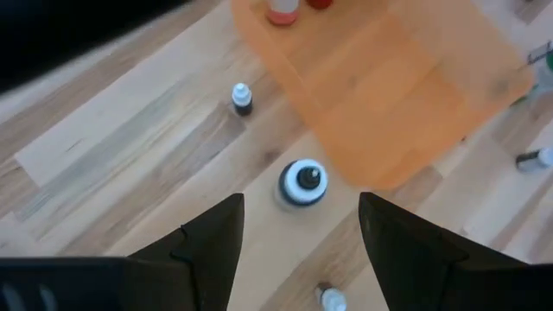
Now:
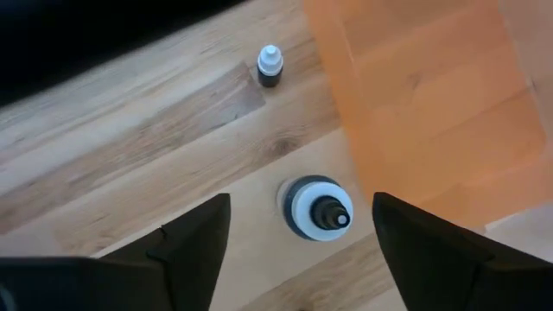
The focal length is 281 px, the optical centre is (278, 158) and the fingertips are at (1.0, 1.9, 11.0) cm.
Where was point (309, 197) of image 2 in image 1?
[294, 173]
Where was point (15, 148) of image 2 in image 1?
[57, 215]
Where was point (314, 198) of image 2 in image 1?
[298, 171]
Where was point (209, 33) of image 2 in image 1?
[189, 88]
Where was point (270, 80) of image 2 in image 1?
[246, 109]
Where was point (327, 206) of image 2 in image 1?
[306, 170]
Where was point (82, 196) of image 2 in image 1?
[120, 239]
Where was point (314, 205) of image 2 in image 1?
[298, 174]
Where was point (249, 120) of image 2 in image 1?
[237, 144]
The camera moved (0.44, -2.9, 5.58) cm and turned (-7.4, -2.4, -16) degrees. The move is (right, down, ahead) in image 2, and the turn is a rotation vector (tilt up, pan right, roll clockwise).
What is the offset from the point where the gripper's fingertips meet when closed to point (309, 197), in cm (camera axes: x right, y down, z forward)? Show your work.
Same point in image 1: (294, 173)
Lens distortion: small
Without the rotation = (294, 173) rotated by (7.4, 2.4, 16) degrees = (306, 143)
Shift in y = 143 - 197 = -54 px
Pixels from centre = 143 - 158 = -15 px
Depth = (focal length * move down - pixels from centre * move ahead) / shift = (281 * (-2.9) - (-15) * 5.58) / (-54) = (-814.9 - (-83.7)) / (-54) = -731.2 / (-54) = 13.5 cm
Right of the camera = (x - centre x) * depth / focal length = (309 - 278) * 13.5 / 281 = 1.5 cm
Down from the camera = (y - centre y) * depth / focal length = (197 - 158) * 13.5 / 281 = 1.9 cm
From the fingertips = (right, down, depth) - fingertips = (1.5, 1.9, 13.5) - (1.0, 1.9, 11.0) = (0.5, 0.0, 2.5) cm
Is that point where the fingertips would close? no
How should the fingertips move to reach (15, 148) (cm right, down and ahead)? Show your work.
Same point in image 1: (57, 215)
Lens distortion: small
Without the rotation = (57, 215) rotated by (7.4, 2.4, 16) degrees = (74, 118)
Shift in x = 74 - 15 = 59 px
Pixels from centre = 74 - 278 = -204 px
Depth = (focal length * move right - pixels from centre * move ahead) / shift = (281 * 0.44 - (-204) * 5.58) / 59 = (123.64 - (-1138.32)) / 59 = 1261.96 / 59 = 21.4 cm
Right of the camera ≈ -20.3 cm
Down from the camera ≈ -0.8 cm
From the fingertips = (right, down, depth) - fingertips = (-20.3, -0.8, 21.4) - (1.0, 1.9, 11.0) = (-21.3, -2.7, 10.4) cm
Is that point where the fingertips would close? no
